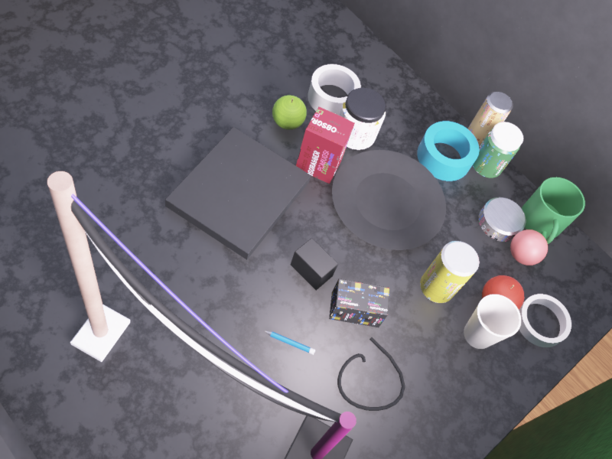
(1) What's the depth of the spot at pixel (360, 287) in this frame? Answer in m. Round it.
Solution: 1.1 meters
(2) In three-dimensional space, how far apart are the plate at (389, 200) and the box at (359, 303)? Answer in m. Round it.
Solution: 0.3 meters
(3) what is distance of the plate at (389, 200) to the camera
Answer in m. Round it.
Solution: 1.3 meters
(4) Depth check: is the spot at pixel (299, 120) in front of the box at (359, 303) from the camera's point of view? Write 1 for yes and 0 for no.
Solution: 0
(5) Report the depth value at the jar at (363, 116). Answer in m. Round it.
Solution: 1.3 meters
